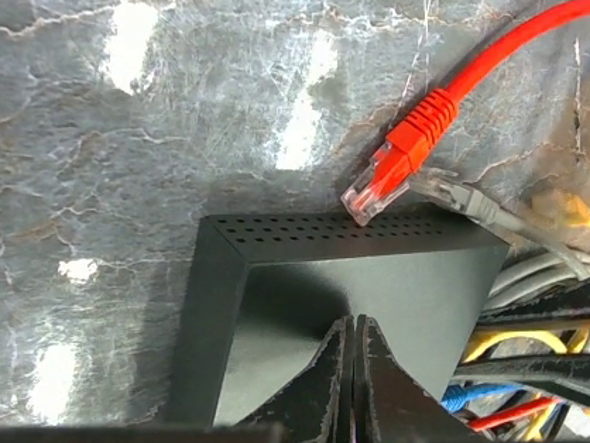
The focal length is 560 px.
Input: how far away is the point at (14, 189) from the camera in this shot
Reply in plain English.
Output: By my estimate, the point at (14, 189) is 11.4 centimeters from the camera.
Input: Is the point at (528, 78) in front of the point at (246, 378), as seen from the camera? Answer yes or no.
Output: no
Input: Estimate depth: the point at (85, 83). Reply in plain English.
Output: The distance between the lens and the point at (85, 83) is 11.1 centimeters.
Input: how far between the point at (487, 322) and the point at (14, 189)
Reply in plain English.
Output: The point at (487, 322) and the point at (14, 189) are 16.8 centimeters apart.
